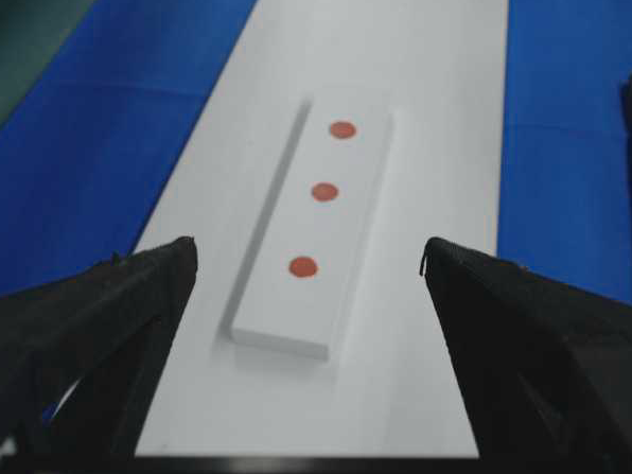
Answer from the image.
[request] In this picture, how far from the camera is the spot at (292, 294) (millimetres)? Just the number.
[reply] 383
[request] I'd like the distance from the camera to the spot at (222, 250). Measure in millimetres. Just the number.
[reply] 427
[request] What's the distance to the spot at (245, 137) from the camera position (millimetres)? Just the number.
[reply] 498
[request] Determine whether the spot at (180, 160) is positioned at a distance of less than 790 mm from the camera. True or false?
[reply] true
